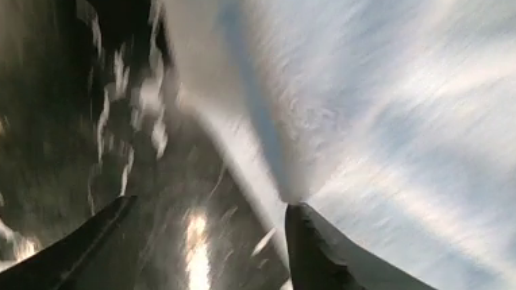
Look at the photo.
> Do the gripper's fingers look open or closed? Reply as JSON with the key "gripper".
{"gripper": "open"}
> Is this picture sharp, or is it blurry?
Blurry, as if from motion
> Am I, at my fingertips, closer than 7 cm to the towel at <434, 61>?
no
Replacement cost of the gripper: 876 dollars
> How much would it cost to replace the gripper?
876 dollars
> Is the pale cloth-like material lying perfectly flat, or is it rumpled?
It looks rumpled, with folds in it.
